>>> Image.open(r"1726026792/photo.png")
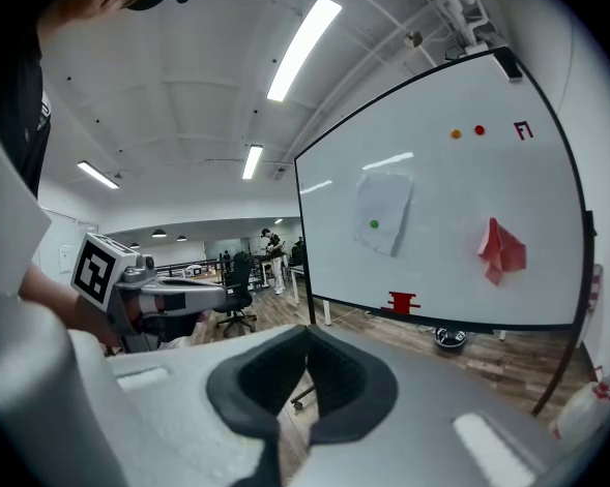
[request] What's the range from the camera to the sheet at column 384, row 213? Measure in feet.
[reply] 1.8
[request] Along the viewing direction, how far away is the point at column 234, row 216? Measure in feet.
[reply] 13.7
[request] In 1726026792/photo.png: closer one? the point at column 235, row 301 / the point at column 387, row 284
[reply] point at column 387, row 284
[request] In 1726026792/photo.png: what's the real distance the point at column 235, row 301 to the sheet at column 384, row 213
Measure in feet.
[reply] 7.0
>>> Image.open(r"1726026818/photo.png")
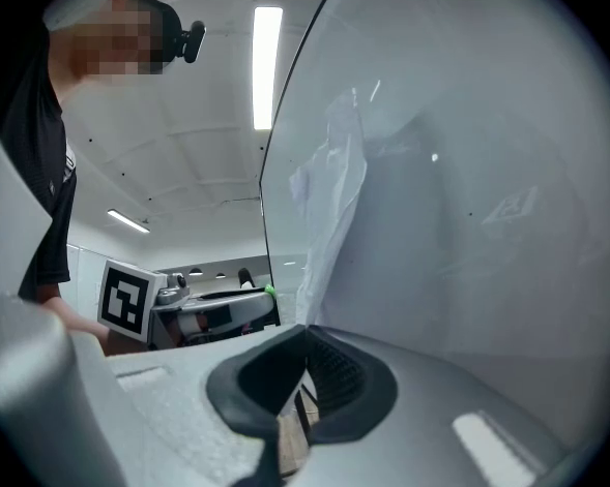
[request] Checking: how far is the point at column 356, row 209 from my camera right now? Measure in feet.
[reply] 0.5
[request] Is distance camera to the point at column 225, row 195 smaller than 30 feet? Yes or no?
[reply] yes
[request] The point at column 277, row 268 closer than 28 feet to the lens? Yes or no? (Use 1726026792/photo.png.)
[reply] yes
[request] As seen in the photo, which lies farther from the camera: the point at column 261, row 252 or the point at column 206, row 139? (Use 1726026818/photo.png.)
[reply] point at column 261, row 252
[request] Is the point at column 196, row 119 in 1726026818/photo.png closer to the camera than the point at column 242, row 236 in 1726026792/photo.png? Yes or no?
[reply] yes
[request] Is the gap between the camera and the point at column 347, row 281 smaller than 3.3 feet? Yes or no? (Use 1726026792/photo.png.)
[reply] yes
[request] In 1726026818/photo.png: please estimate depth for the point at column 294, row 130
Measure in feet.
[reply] 1.0
